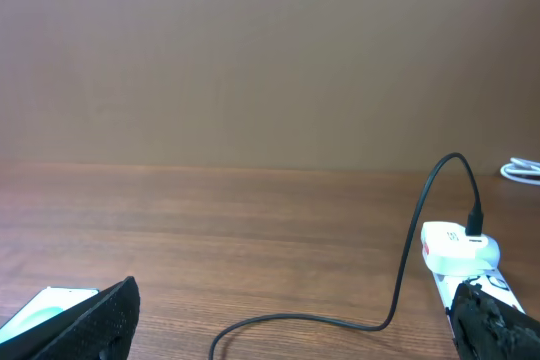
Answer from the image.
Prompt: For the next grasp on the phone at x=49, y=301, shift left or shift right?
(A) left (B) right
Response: A

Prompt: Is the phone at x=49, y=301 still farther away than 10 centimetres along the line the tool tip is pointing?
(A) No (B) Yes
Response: B

